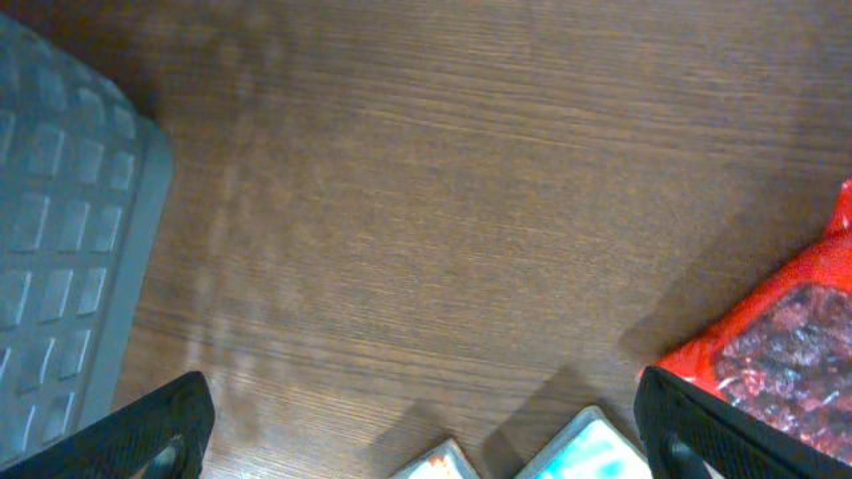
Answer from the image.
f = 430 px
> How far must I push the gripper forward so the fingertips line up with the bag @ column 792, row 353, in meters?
0.09 m.
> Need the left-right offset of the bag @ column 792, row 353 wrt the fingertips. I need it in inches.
Right by 7 in.
